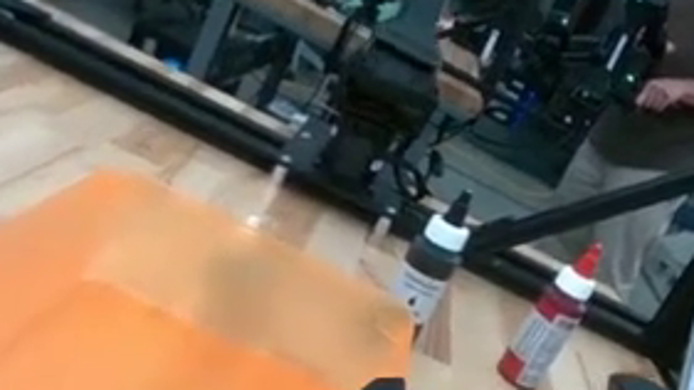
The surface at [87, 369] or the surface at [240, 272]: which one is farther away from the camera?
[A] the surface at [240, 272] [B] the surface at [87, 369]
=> [A]
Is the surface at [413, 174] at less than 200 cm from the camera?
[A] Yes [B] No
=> [A]
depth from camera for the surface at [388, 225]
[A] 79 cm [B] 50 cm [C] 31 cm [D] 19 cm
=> [A]
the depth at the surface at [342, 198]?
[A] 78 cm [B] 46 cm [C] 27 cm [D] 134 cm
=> [A]
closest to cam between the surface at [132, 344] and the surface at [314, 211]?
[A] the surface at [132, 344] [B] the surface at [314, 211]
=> [A]
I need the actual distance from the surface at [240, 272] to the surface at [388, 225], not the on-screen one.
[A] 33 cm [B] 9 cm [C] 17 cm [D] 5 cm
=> [A]
